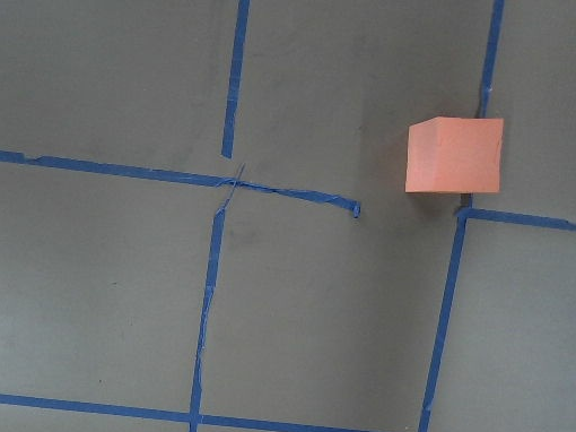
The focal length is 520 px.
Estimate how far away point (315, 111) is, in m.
0.492
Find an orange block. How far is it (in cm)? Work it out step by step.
Location: (455, 155)
Opposite edges: (406, 154), (500, 156)
Size in the image = √((500 − 406)² + (156 − 154)²) = 94 px
Actual size ≈ 8.0 cm
Depth = focal length × actual size ÷ size in the image = 520 × 8.0 ÷ 94 = 44.3 cm
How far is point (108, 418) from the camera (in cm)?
52.6
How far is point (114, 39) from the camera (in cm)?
47.7
